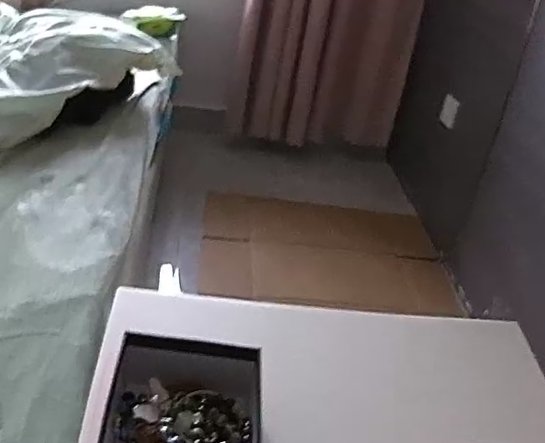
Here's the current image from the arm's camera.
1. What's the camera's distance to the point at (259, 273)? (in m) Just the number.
1.233
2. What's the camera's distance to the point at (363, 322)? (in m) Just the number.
0.489
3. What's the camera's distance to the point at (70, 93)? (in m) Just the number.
0.730
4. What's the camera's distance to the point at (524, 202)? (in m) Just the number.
1.041
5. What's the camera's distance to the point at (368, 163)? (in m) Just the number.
1.874
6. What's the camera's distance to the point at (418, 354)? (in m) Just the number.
0.463
